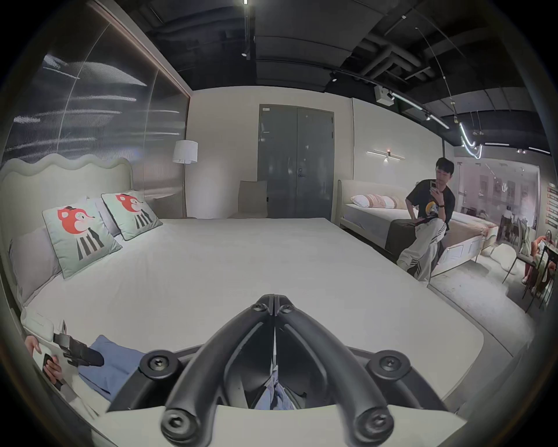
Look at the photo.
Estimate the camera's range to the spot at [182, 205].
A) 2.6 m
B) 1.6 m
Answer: A
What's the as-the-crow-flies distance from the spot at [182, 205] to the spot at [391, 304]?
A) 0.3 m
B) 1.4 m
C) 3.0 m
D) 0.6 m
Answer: C
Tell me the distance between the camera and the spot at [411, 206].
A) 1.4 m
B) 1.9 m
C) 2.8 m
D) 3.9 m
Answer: A
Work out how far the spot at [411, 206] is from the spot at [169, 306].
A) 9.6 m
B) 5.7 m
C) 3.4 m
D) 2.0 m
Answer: D
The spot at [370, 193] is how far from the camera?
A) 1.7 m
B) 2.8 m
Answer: B
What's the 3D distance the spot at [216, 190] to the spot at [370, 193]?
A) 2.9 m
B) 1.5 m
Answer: A
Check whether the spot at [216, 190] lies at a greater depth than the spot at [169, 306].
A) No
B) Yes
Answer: B
